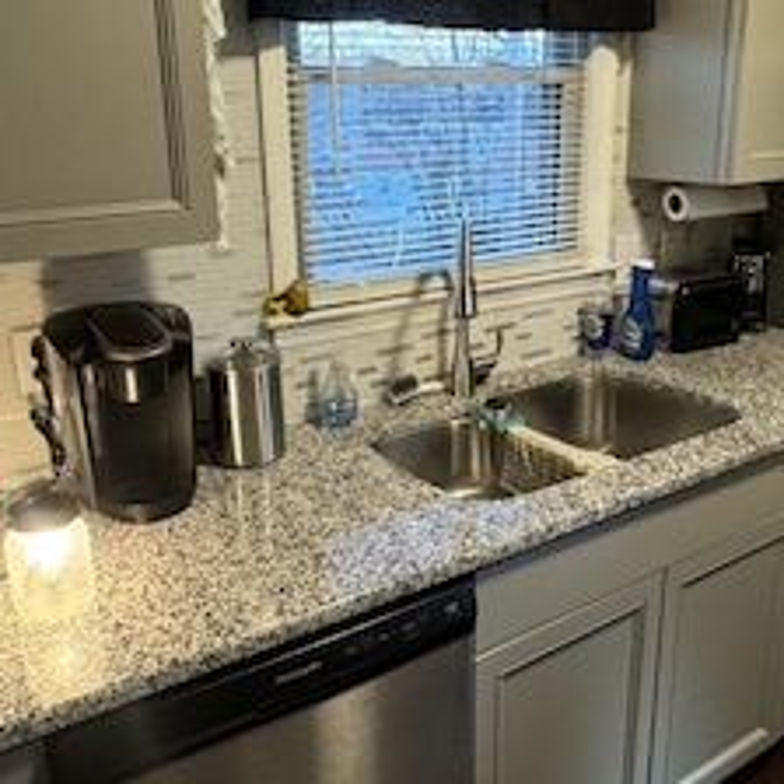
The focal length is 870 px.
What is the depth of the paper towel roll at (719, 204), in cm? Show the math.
Opposite edges: (659, 204), (767, 204)
True span: about 27.5 cm
Span in pixels = 767 - 659 = 108 px
Depth = focal length * true span / span in pixels = 870 * 27.5 / 108 = 221.5 cm
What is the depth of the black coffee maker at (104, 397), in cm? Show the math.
Opposite edges: (121, 300), (121, 522)
True span: about 35.0 cm
Span in pixels = 522 - 300 = 222 px
Depth = focal length * true span / span in pixels = 870 * 35.0 / 222 = 137.2 cm
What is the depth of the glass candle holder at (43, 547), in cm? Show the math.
Opposite edges: (41, 485), (53, 624)
True span: about 18.2 cm
Span in pixels = sqrt((53 - 41)^2 + (624 - 485)^2) = 140 px
Depth = focal length * true span / span in pixels = 870 * 18.2 / 140 = 113.1 cm
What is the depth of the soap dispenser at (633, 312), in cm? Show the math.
Opposite edges: (642, 263), (633, 360)
True span: about 24.9 cm
Span in pixels = sqrt((642 - 633)^2 + (360 - 263)^2) = 97 px
Depth = focal length * true span / span in pixels = 870 * 24.9 / 97 = 223.3 cm
